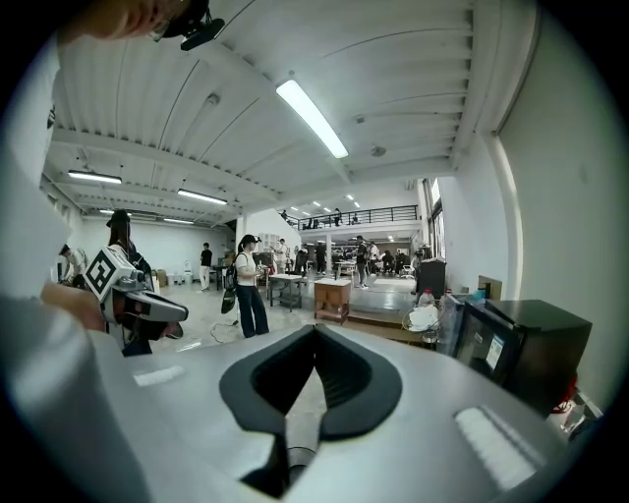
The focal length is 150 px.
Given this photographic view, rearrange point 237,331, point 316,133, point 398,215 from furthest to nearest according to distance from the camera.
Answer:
point 398,215 → point 237,331 → point 316,133

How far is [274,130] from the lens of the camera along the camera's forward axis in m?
1.580

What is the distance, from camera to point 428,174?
79.22 inches

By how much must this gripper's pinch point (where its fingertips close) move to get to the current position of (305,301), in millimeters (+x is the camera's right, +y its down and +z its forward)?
(-202, 1130, 3267)

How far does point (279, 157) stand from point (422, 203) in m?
6.345

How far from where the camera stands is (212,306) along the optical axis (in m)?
3.099

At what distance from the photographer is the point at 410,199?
572.3 centimetres

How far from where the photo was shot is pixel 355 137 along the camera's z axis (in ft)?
5.644

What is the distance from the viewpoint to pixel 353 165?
243.7 centimetres

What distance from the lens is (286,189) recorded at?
3383 millimetres

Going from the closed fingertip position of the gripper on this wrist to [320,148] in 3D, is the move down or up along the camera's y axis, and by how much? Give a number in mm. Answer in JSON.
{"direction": "up", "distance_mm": 1612}

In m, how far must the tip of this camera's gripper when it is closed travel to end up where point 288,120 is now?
2.126

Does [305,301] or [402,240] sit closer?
[305,301]

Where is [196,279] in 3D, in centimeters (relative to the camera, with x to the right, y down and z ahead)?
(-483.5, 117.6, 508.4)

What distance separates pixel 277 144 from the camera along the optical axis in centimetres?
187.4

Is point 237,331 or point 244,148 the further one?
point 237,331

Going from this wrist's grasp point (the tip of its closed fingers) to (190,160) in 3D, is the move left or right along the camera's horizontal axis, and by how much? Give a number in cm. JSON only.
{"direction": "left", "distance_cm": 206.1}

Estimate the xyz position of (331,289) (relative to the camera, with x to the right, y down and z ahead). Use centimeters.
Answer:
(31.8, 69.7, 261.7)

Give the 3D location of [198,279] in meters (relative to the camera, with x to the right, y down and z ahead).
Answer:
(-4.763, 1.179, 5.126)

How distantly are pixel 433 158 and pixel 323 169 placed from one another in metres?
2.017

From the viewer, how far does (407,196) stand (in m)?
5.748

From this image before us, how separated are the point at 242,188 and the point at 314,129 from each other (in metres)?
2.186

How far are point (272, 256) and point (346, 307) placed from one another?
284.5cm

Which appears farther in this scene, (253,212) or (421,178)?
(253,212)

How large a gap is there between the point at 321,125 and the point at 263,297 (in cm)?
417.3

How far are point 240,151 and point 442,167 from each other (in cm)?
335.4

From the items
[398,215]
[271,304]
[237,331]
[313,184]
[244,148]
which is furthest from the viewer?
[398,215]
